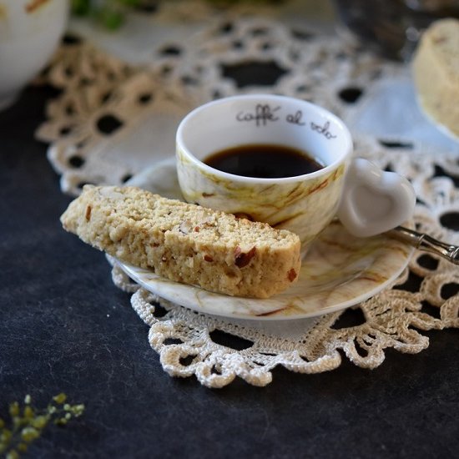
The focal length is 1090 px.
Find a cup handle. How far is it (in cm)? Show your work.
Pixel: (374, 199)
Edges: (340, 200), (415, 199)
Size in the image = √((415 - 340)² + (200 - 199)²) = 75 px
True size ≈ 2.7 cm
Depth = focal length · true size / size in the image = 1090 · 2.7 / 75 = 39.2 cm
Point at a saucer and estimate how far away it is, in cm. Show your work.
Pixel: (315, 286)
Edges: (117, 261), (392, 281)
Size in the image = √((392 - 117)² + (281 - 261)²) = 276 px
True size ≈ 9.7 cm
Depth = focal length · true size / size in the image = 1090 · 9.7 / 276 = 38.3 cm
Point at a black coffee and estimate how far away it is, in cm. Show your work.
Pixel: (263, 161)
Edges: (204, 159), (323, 166)
Size in the image = √((323 - 204)² + (166 - 159)²) = 119 px
True size ≈ 4.5 cm
Depth = focal length · true size / size in the image = 1090 · 4.5 / 119 = 41.2 cm
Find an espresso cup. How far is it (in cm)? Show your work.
Pixel: (296, 189)
Edges: (178, 133), (413, 208)
Size in the image = √((413 - 178)² + (208 - 133)²) = 247 px
True size ≈ 9.0 cm
Depth = focal length · true size / size in the image = 1090 · 9.0 / 247 = 39.7 cm
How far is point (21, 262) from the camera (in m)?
0.409
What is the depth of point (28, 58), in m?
0.475
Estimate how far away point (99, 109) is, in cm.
49.3
